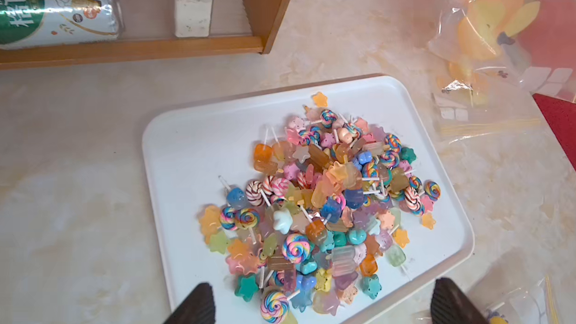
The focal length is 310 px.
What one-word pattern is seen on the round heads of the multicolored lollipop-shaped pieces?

Swirl

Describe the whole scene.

A white tray with rounded corners sits on a pale, mottled surface and holds a pile of small colorful pieces, including lollipop, star and bear shapes. A wooden edge with a can lying on its side is at the upper left, and clear plastic bags are on the right. Two dark gripper tips show at the bottom edge.

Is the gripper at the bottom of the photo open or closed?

It is open

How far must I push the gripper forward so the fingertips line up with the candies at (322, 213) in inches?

roughly 7.8 in

